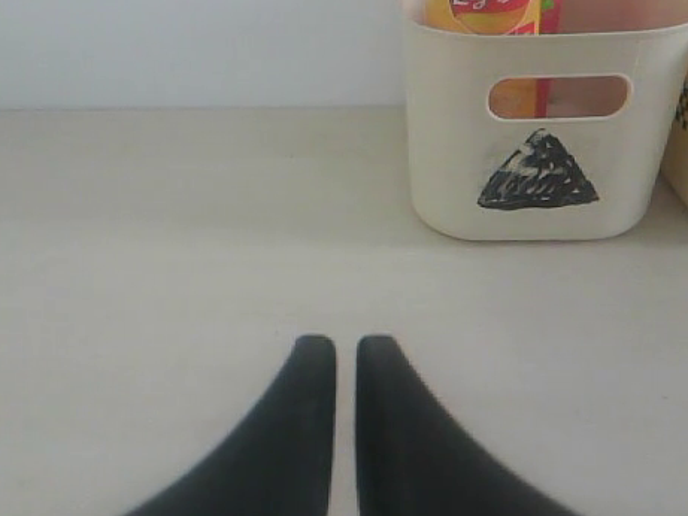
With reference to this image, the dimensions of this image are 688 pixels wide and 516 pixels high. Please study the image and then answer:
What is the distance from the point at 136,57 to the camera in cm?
67.1

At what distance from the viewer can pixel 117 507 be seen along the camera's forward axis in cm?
33.3

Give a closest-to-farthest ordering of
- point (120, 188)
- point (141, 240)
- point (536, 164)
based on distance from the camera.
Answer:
point (536, 164), point (141, 240), point (120, 188)

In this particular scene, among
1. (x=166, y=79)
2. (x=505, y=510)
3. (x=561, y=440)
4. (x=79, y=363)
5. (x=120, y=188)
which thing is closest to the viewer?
(x=505, y=510)

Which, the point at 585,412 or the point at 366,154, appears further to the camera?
the point at 366,154

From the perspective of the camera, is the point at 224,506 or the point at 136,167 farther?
the point at 136,167

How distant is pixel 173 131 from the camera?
0.659 m

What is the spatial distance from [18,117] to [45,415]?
0.416 meters

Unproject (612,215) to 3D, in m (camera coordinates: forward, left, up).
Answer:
(0.469, -0.172, 0.027)

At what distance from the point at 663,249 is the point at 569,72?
0.145m

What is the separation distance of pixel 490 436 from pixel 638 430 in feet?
0.228

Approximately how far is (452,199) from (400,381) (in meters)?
0.376

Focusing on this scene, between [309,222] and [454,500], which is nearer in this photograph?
[454,500]

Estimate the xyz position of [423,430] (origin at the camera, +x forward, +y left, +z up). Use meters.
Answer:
(0.087, -0.009, -0.020)

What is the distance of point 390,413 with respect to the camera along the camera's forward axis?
0.091 meters

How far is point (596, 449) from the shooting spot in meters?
0.344

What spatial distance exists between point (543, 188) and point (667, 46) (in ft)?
0.345

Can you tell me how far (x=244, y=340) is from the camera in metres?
0.418

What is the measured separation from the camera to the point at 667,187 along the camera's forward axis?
1.752 ft

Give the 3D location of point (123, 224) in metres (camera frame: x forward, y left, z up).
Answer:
(0.528, 0.158, 0.024)

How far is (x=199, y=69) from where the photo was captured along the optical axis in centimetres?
67.4

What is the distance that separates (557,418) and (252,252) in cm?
22.5

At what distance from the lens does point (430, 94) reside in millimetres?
430
